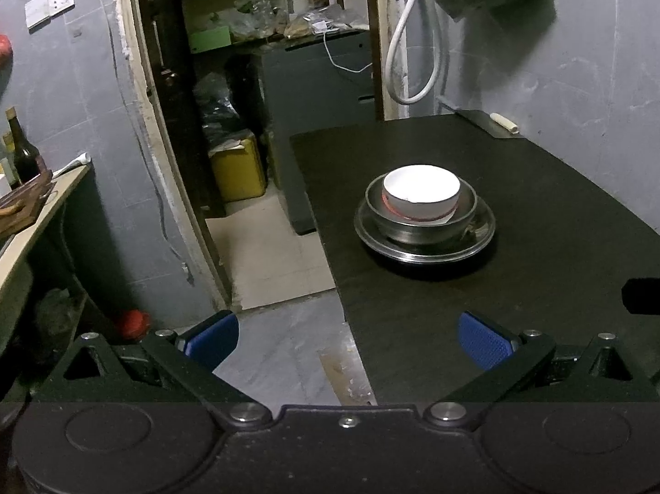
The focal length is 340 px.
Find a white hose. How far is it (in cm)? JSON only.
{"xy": [432, 13], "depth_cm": 81.3}
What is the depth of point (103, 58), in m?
0.648
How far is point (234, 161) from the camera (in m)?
1.771
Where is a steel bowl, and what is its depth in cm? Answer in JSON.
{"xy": [396, 228], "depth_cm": 35.1}
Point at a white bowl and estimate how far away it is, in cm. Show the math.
Pixel: (422, 193)
Edges: (384, 193), (458, 193)
Size in pixels = 458 - 384 = 74 px
Real size ≈ 8.0 cm
Depth = focal length · real size / size in pixels = 340 · 8.0 / 74 = 36.8 cm
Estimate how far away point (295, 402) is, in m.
0.982
